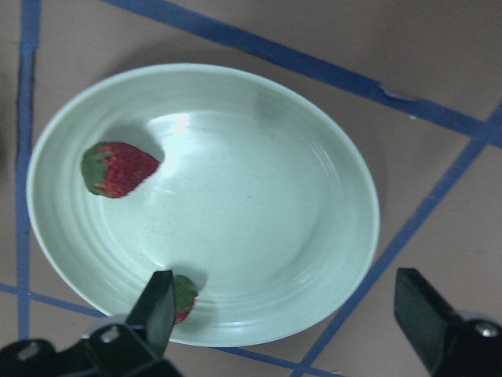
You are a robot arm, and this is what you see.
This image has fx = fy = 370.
Q1. How far am I from the plate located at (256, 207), measured at the fingertips, in centimeters? A rough figure will do.
A1. 7 cm

